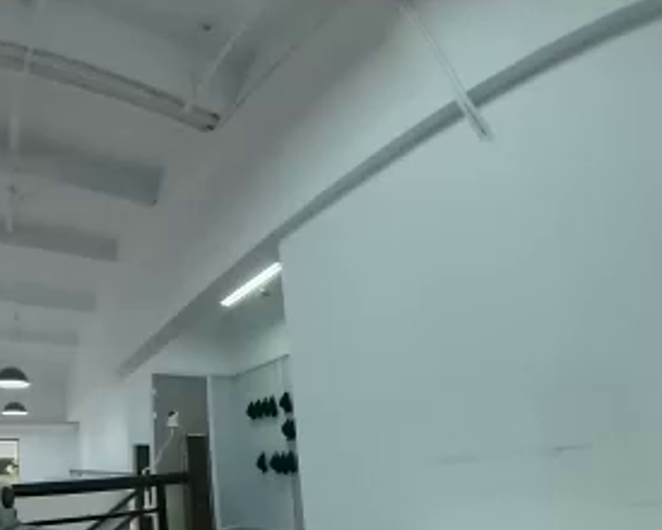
Query: Work out how far the spot at x=477, y=169 is from the camera's viewpoint.
A. 186.3 cm
B. 494.0 cm
C. 303.4 cm
D. 114.4 cm
Result: D
Query: How far is the spot at x=583, y=357 from where the picture was taken?
A. 78.1 cm
B. 20.7 cm
C. 40.2 cm
Result: A
Query: Can you see whether the spot at x=521, y=437 or the spot at x=18, y=295 is farther from the camera?
A. the spot at x=18, y=295
B. the spot at x=521, y=437
Result: A
Query: Length of the straight line joining the spot at x=270, y=126 and the spot at x=521, y=437?
A. 473.4 cm
B. 184.9 cm
C. 295.9 cm
D. 757.5 cm
Result: B
Query: The spot at x=497, y=523 or the spot at x=210, y=227: which one is farther away from the camera?
A. the spot at x=210, y=227
B. the spot at x=497, y=523
Result: A
Query: How far does the camera sit from the spot at x=270, y=126?
A. 430.4 cm
B. 922.9 cm
C. 200.7 cm
D. 93.6 cm
Result: C
Query: Between the spot at x=18, y=295 and the spot at x=583, y=357, what's the distance?
A. 5771.9 cm
B. 553.8 cm
C. 1209.6 cm
D. 2642.3 cm
Result: B
Query: What's the 3D distance the spot at x=477, y=169 to the spot at x=497, y=523?
A. 47.6 cm
B. 101.9 cm
C. 467.0 cm
D. 218.1 cm
Result: B
